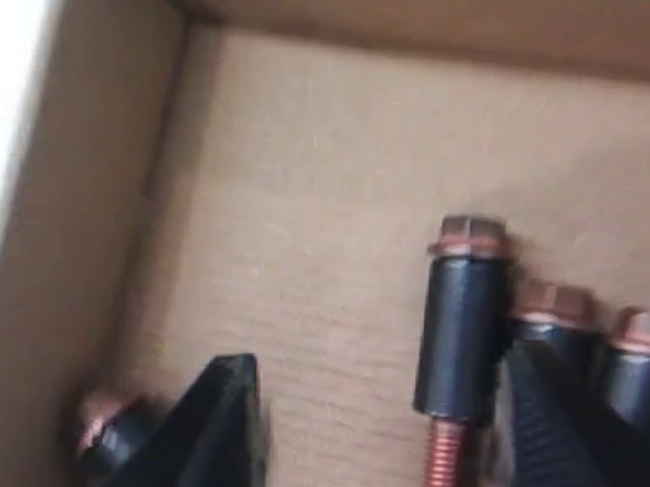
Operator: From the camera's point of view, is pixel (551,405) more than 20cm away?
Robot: no
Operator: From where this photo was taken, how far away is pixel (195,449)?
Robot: It's 9.5cm away.
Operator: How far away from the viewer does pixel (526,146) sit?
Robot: It's roughly 18.2cm from the lens.
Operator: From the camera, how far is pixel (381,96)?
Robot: 19.0cm from the camera.
